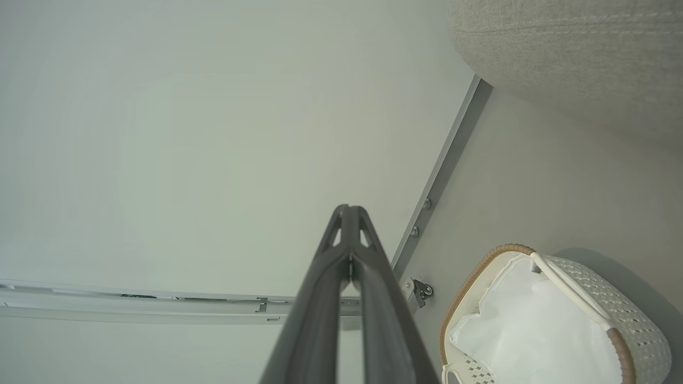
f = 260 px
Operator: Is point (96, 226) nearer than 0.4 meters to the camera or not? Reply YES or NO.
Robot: NO.
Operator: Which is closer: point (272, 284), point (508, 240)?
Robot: Point (508, 240).
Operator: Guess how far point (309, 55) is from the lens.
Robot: 0.533 meters.
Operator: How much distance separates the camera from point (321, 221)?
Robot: 0.748 meters.
